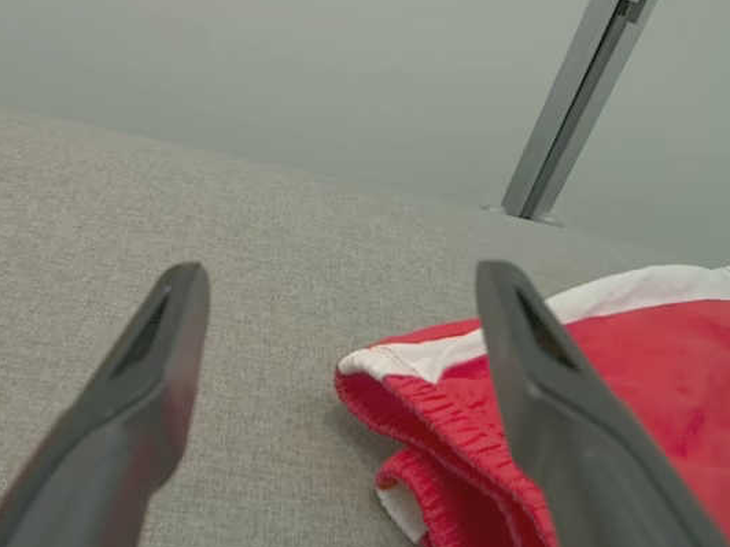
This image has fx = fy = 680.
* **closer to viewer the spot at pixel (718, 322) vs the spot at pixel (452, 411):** the spot at pixel (452, 411)
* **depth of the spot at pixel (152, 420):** 81 millimetres
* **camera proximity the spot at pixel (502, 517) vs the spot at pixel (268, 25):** the spot at pixel (502, 517)
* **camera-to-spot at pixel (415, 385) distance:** 220 millimetres
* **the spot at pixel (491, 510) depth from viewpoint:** 200 millimetres
